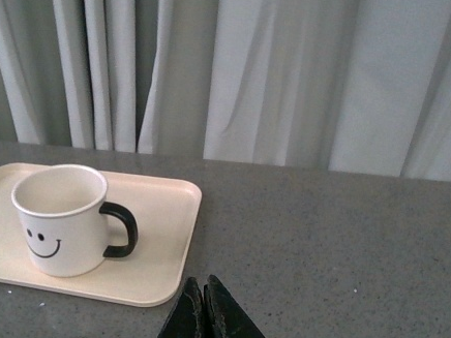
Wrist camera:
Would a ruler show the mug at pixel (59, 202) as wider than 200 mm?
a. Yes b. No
b
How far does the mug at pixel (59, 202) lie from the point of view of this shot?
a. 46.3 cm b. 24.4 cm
a
